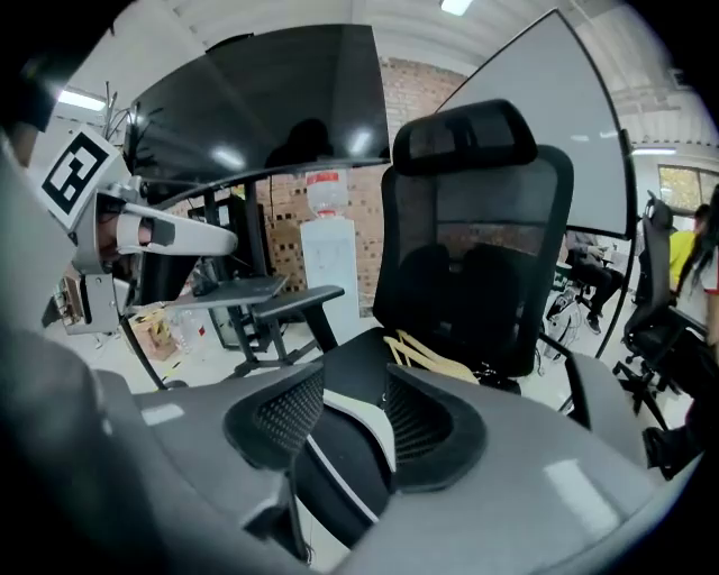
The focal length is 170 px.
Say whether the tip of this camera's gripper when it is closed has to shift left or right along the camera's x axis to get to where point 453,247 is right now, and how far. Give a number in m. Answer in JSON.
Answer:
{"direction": "right", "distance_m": 0.239}

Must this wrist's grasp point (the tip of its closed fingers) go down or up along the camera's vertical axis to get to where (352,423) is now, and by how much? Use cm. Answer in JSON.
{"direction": "down", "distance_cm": 19.2}

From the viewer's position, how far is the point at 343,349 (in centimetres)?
45.3

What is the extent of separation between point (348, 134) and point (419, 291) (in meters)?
0.519

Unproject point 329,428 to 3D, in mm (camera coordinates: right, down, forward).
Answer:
(-47, 252, 240)

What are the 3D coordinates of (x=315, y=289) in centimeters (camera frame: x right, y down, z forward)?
(-11.0, 1.5, 44.1)

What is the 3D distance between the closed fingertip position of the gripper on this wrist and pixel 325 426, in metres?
0.245

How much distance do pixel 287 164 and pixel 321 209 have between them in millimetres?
439

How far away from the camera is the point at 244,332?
724 millimetres

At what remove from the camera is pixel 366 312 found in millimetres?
1422

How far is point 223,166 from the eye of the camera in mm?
390

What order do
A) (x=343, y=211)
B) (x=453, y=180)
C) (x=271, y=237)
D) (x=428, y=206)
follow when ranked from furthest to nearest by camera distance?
1. (x=271, y=237)
2. (x=343, y=211)
3. (x=428, y=206)
4. (x=453, y=180)

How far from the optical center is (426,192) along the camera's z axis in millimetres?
395

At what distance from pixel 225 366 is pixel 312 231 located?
0.988m

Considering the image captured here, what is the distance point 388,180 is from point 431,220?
19.7 cm

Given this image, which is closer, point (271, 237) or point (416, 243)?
point (416, 243)

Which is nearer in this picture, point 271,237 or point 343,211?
point 343,211

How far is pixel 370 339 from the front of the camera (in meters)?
0.495

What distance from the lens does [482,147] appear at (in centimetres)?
25.8

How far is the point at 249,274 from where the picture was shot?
637mm

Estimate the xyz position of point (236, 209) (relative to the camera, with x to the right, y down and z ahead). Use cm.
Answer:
(-65.5, -40.4, 77.1)

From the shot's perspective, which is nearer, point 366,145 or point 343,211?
point 366,145

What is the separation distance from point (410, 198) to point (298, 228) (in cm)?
95.4

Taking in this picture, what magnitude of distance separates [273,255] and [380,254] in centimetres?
82.0

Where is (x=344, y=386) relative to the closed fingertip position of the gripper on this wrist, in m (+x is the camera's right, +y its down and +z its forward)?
(-0.020, 0.173, 0.231)

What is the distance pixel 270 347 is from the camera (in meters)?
1.048

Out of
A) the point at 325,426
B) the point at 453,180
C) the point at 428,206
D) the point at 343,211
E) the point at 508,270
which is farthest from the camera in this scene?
the point at 343,211
